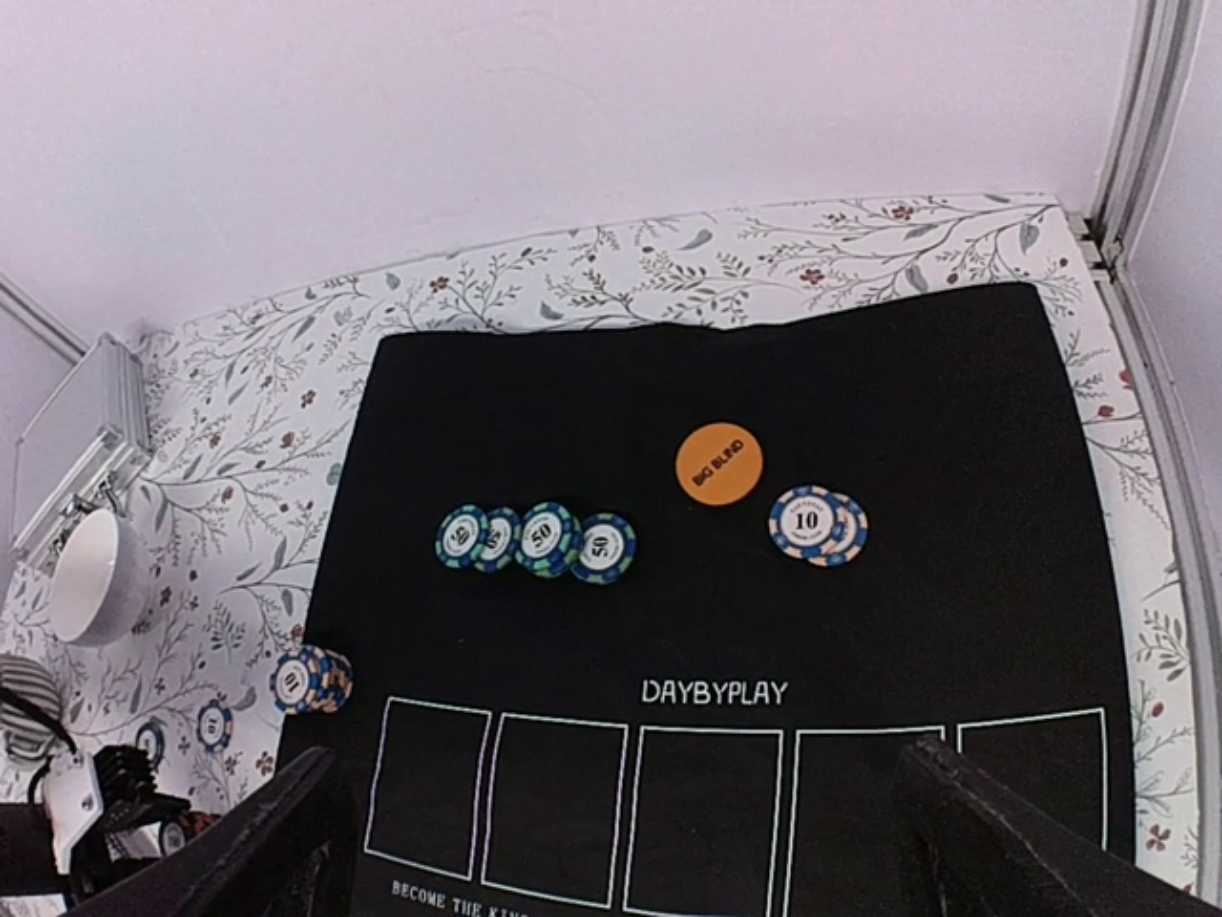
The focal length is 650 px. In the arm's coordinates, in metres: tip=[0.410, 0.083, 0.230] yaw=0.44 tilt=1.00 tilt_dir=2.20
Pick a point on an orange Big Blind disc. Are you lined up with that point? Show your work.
Orange Big Blind disc: pixel (718, 463)
Where the gripper would land, going straight down: (754, 793)
Error right in the image ≈ -0.003 m
Error up in the image ≈ 0.176 m
Image right, in the arm's axes = (cos(yaw), sin(yaw)) = (cos(0.44), sin(0.44)) = (0.905, 0.426)
Image up, in the arm's axes = (-sin(yaw), cos(yaw)) = (-0.426, 0.905)
Move = error right * image right + error up * image up = -0.003 * (0.905, 0.426) + 0.176 * (-0.426, 0.905) = (-0.078, 0.158) m
Target = tip + move = (0.410, 0.083) + (-0.078, 0.158) = (0.332, 0.241) m
Length of the move = sqrt((-0.078)^2 + 0.158^2) = 0.176 m
Lined up (within 0.02 m)? 0.176 >= 0.02, so no
